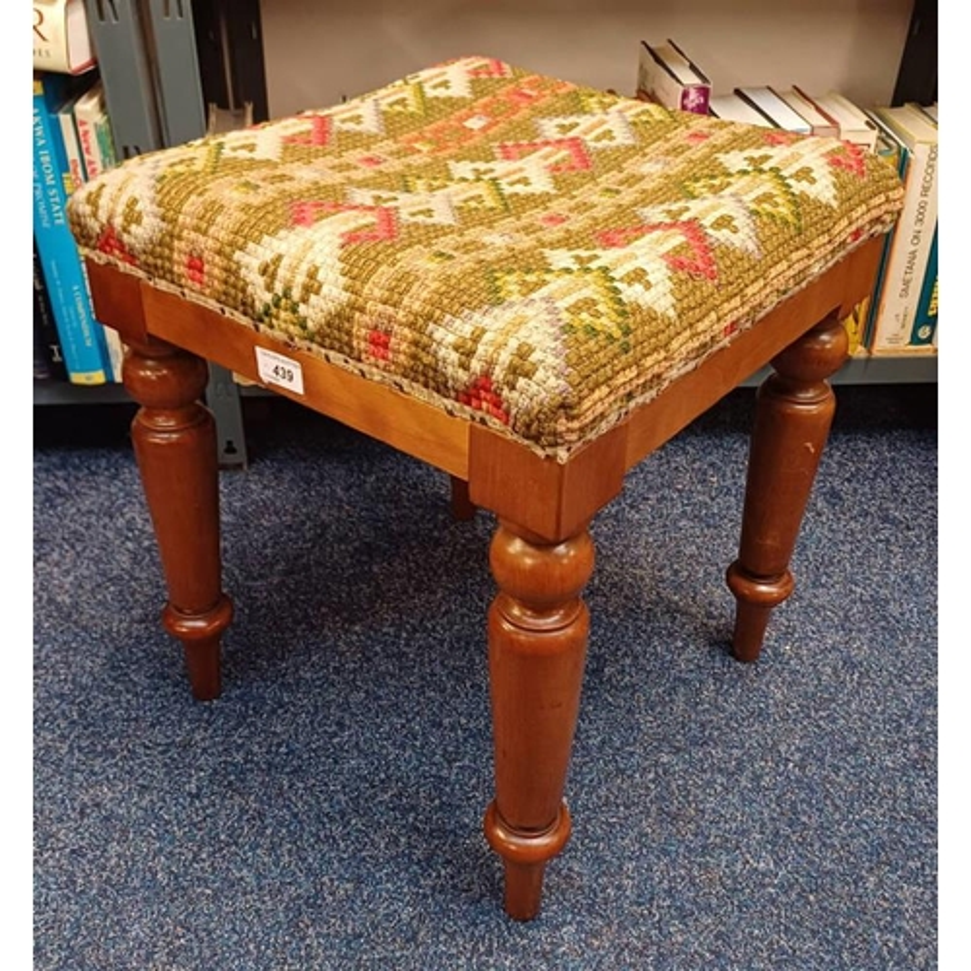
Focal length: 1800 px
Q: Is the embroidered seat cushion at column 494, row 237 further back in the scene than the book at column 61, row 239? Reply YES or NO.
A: NO
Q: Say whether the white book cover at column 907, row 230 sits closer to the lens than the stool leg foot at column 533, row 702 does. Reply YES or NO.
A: NO
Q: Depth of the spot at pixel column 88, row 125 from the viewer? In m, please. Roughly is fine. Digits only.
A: 1.56
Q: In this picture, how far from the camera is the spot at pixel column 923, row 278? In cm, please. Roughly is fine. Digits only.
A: 172
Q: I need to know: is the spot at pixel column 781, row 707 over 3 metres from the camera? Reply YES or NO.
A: NO
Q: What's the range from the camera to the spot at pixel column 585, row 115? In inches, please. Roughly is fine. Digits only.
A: 54
